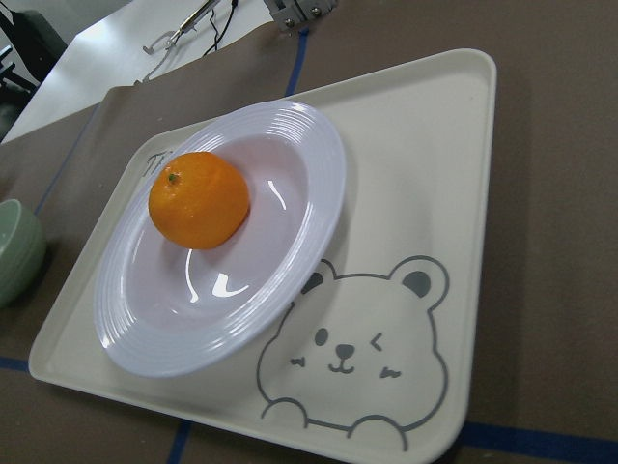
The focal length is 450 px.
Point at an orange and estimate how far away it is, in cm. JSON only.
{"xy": [198, 198], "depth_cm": 31.3}
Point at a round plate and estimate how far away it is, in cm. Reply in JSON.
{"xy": [310, 184], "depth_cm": 30.1}
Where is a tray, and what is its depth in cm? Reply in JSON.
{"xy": [426, 174], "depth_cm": 28.1}
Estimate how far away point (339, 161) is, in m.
0.294
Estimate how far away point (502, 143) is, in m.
0.267
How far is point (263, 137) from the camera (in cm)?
35.1
